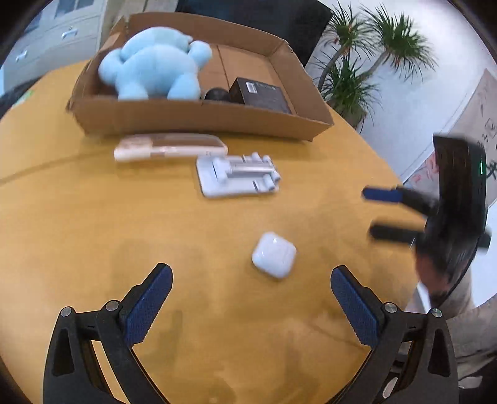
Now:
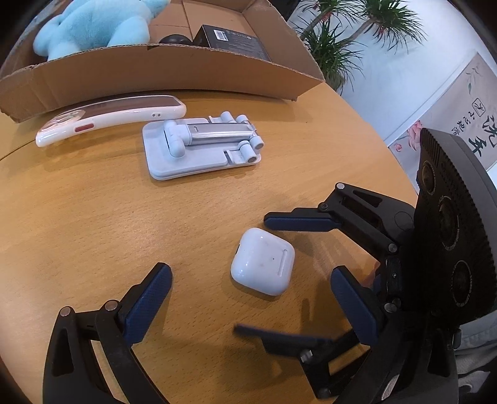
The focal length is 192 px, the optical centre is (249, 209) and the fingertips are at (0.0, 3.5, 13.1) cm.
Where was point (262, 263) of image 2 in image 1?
[272, 254]
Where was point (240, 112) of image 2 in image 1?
[266, 152]
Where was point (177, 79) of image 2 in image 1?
[219, 125]
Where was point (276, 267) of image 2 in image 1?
[281, 257]
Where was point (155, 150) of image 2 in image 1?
[206, 176]
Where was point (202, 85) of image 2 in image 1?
[238, 129]
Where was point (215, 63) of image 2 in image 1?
[248, 116]
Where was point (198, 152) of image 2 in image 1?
[235, 181]
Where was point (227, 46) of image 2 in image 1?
[256, 98]
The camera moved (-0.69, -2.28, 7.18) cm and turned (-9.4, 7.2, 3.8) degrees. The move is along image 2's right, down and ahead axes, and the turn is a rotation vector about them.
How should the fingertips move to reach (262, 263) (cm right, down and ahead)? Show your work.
Match in image 1: (272, 254)
Lens distortion: small
With the camera's turn undone = (272, 254) rotated by (9.4, -7.2, -3.8) degrees = (249, 221)
Parallax in y = 221 - 263 = -42 px
Pixels from centre = 221 - 209 = 12 px
Depth = (focal length × move down - pixels from centre × move ahead) / parallax = (192 × (-2.28) - 12 × 7.18) / (-42) = (-437.76 - 86.16) / (-42) = -523.92 / (-42) = 12.5 cm
Right of the camera = (x - centre x) × depth / focal length = (262 - 249) × 12.5 / 192 = 0.8 cm
Down from the camera = (y - centre y) × depth / focal length = (263 - 209) × 12.5 / 192 = 3.5 cm
Offset = (right, down, depth) - fingertips = (0.8, 3.5, 12.5) - (0.0, 3.5, 13.1) = (0.8, 0.0, -0.6) cm
Would closing now pinch that exact spot? yes
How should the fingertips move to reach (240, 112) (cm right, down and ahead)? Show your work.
Match in image 1: (266, 152)
Lens distortion: small
With the camera's turn undone = (266, 152) rotated by (9.4, -7.2, -3.8) degrees = (237, 116)
Parallax in y = 116 - 112 = 4 px, too small to triangulate
Estimated depth ≈ 22.5 cm
Right of the camera ≈ -1.1 cm
Down from the camera ≈ -12.5 cm
Offset = (right, down, depth) - fingertips = (-1.1, -12.5, 22.5) - (0.0, 3.5, 13.1) = (-1.1, -16.0, 9.4) cm
Would closing now pinch that exact spot? no
